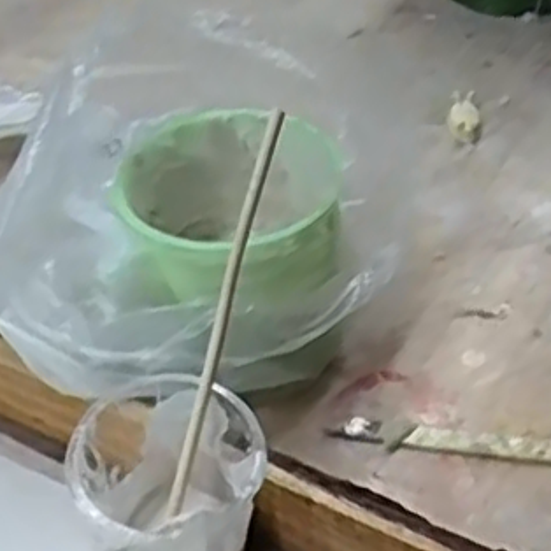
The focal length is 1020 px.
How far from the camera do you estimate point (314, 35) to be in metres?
0.695

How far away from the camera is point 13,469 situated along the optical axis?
0.448 meters

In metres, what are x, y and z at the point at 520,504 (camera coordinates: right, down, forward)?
(0.102, 0.095, 0.425)

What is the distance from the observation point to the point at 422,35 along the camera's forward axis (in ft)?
2.296

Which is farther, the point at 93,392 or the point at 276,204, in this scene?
the point at 276,204

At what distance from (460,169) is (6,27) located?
0.360m

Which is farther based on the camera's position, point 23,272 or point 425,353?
point 425,353

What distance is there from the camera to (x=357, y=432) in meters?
0.458

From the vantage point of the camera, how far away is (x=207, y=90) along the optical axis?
1.661 feet

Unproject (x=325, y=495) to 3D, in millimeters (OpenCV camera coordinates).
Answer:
(19, 81, 379)

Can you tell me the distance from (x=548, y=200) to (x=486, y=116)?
0.256 ft

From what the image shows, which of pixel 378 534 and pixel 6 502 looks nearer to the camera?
pixel 378 534

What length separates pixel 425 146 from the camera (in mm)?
621

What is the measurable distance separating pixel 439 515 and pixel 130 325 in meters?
0.150

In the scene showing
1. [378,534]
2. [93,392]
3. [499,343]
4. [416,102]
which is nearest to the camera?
[378,534]

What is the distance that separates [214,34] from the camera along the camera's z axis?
19.30 inches

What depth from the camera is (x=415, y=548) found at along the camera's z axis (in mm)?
364

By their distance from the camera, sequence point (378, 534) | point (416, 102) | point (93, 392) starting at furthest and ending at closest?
1. point (416, 102)
2. point (93, 392)
3. point (378, 534)

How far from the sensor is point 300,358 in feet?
1.483

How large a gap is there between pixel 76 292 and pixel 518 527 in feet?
0.672

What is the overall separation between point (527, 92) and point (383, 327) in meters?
0.225

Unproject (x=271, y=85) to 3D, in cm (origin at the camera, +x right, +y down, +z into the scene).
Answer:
(-0.2, -9.4, 49.9)

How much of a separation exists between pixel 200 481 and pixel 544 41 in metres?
0.421
